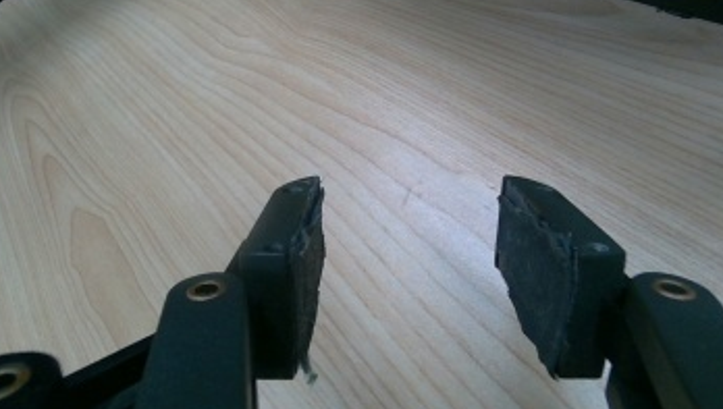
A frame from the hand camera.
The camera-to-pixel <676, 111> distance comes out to 15 cm.
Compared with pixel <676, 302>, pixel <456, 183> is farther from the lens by 10 cm.
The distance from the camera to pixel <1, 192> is 27 cm.
